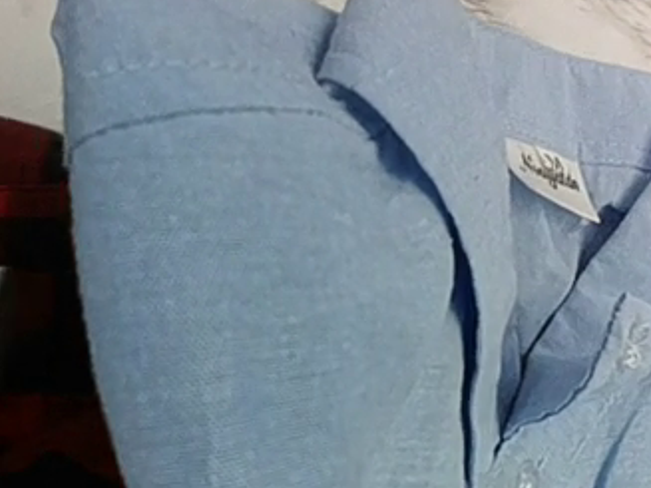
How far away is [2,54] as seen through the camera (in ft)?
0.714

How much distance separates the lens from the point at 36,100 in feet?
0.725

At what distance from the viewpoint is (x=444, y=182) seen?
0.115 metres

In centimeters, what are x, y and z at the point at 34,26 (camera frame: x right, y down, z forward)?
(-10.6, -8.3, 22.5)

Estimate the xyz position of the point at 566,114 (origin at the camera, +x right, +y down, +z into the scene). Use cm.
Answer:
(6.3, -3.4, 16.5)

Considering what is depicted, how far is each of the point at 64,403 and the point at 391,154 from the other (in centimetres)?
12.0

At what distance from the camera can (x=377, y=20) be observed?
0.112 metres

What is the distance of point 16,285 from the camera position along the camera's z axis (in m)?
0.170

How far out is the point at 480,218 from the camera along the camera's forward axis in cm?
12.2

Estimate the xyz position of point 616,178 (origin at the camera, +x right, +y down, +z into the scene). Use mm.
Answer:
(78, -18, 169)

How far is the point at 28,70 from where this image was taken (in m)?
0.221

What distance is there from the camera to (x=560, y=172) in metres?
0.159

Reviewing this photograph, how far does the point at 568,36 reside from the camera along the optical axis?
14.78 inches
